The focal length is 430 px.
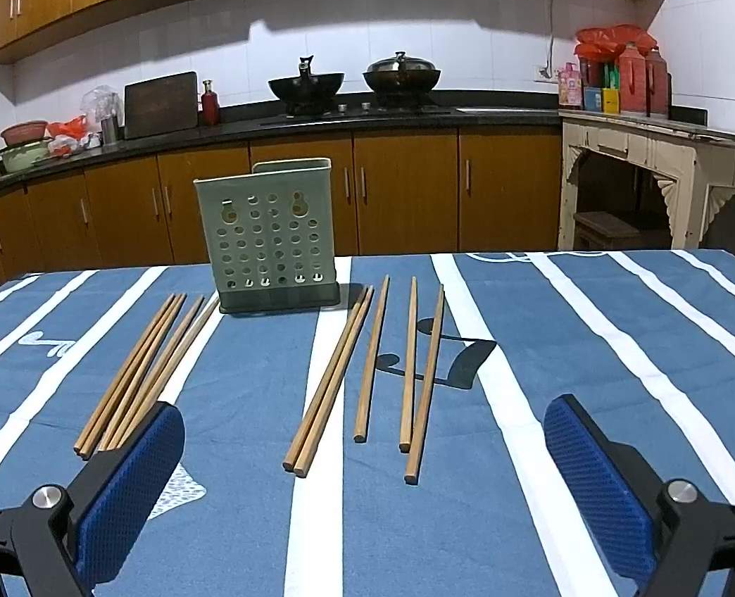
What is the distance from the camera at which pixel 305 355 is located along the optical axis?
0.372 metres

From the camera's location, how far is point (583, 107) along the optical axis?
1774mm

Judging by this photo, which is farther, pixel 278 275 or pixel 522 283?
pixel 522 283

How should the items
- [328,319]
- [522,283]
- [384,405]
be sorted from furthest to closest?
[522,283], [328,319], [384,405]

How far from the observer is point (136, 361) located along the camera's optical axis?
357mm

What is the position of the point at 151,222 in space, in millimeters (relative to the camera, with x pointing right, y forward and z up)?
(-879, 1598, 300)

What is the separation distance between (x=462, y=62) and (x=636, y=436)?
2035 millimetres

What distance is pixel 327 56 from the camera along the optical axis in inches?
72.25

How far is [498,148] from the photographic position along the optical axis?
1479mm

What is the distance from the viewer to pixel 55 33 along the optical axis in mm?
1524

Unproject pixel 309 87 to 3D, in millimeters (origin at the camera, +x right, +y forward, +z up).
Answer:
(-228, 1550, 822)

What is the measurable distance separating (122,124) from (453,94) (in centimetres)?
173.9

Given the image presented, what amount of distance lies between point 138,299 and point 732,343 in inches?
26.53

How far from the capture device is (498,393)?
1.014 feet

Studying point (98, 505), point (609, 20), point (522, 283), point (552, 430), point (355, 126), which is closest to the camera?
point (98, 505)

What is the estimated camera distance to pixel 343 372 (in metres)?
0.341

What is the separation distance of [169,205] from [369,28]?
1.230 meters

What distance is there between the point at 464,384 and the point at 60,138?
97.03 inches

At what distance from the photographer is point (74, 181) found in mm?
1507

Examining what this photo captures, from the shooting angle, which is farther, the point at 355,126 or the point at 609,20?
the point at 609,20

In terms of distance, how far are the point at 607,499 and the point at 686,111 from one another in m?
2.215

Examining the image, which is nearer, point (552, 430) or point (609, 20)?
point (552, 430)

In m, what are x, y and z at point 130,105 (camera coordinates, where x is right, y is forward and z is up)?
(-1.233, 1.850, 0.988)
